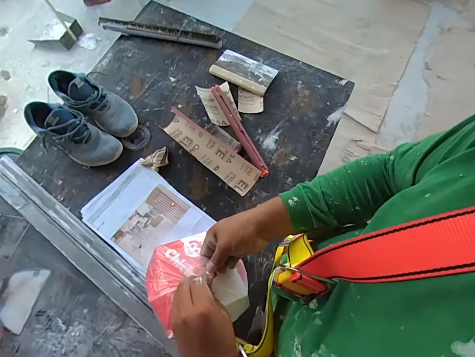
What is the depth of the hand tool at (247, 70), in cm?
83.4
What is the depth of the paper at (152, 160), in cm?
73.7
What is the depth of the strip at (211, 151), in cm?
72.8
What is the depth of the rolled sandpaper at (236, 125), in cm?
77.1
